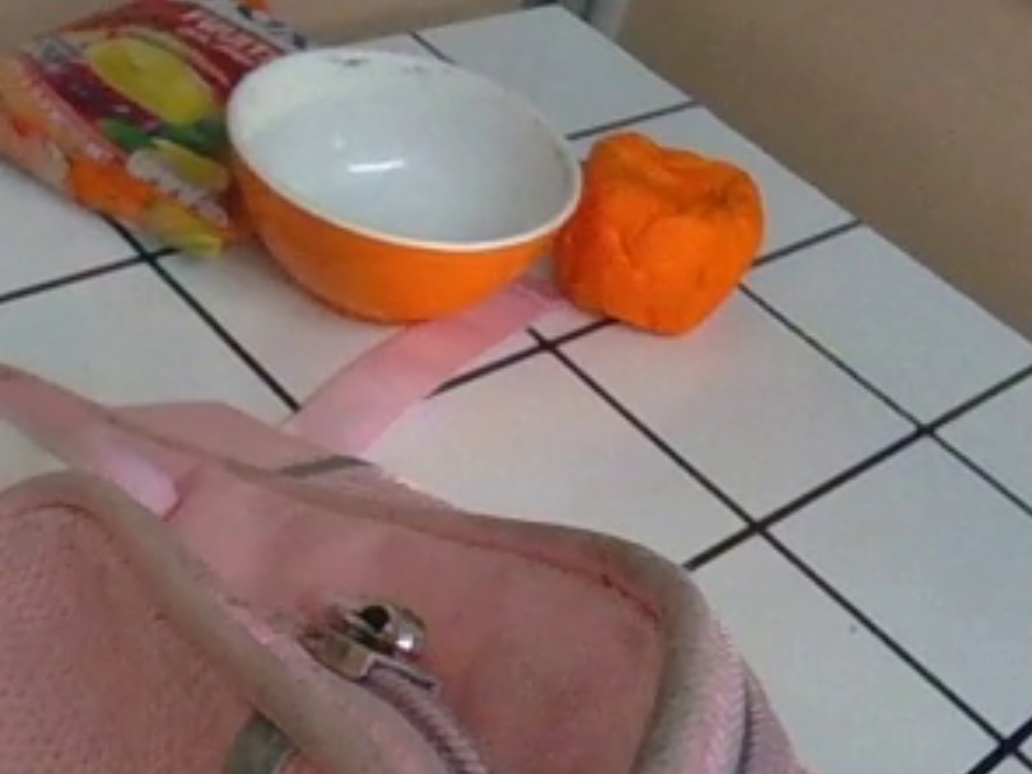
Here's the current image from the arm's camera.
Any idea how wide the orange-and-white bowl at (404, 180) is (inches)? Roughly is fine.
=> 4 in.
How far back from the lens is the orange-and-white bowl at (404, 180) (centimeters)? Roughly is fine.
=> 49 cm.
